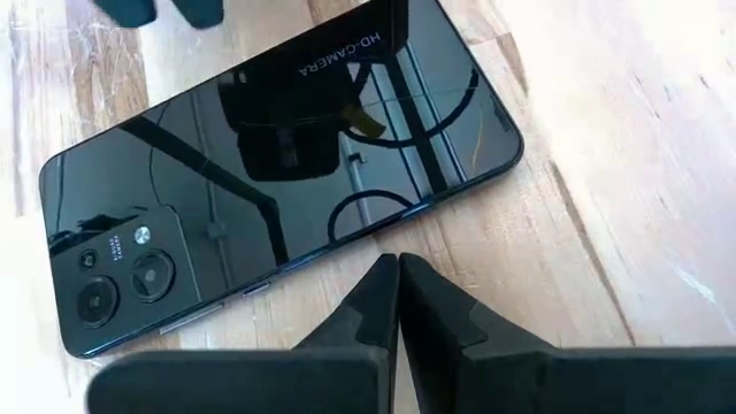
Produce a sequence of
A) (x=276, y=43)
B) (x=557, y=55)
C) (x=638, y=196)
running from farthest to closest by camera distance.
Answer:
1. (x=276, y=43)
2. (x=557, y=55)
3. (x=638, y=196)

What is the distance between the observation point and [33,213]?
137mm

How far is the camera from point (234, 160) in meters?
0.126

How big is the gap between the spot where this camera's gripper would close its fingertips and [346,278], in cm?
1.7

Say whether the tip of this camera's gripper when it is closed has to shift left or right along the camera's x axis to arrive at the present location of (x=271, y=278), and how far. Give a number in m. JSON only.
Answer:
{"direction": "left", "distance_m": 0.038}

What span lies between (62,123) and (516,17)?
17.4cm

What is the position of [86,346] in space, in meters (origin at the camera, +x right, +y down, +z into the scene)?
(-0.087, 0.044, 0.117)

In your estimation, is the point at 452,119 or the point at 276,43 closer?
the point at 452,119

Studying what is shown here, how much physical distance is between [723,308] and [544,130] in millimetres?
63

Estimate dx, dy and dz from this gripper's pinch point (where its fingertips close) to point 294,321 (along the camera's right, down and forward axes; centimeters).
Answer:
(-3.1, 1.7, 0.7)

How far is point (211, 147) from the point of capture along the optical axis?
128mm

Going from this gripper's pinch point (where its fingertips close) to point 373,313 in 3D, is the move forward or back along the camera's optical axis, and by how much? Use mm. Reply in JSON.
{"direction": "back", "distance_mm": 41}

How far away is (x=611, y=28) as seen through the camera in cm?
11.9

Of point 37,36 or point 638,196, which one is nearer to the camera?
point 638,196

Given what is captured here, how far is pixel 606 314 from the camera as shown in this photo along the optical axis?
95 mm

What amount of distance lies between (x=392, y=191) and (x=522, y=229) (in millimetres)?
38

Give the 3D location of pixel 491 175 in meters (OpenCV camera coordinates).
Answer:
(0.037, -0.009, 0.108)

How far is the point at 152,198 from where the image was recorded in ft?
0.416

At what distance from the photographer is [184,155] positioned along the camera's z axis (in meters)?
0.129

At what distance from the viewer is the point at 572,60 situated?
4.71 inches

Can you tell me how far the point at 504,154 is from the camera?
11.1 centimetres

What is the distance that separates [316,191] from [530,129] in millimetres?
70

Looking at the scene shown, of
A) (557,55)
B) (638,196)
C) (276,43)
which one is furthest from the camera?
(276,43)

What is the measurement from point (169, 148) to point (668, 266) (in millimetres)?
154

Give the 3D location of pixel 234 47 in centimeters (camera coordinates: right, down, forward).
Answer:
(-5.0, -6.1, 14.4)

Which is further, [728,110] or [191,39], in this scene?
[191,39]

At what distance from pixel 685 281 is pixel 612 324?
21 mm
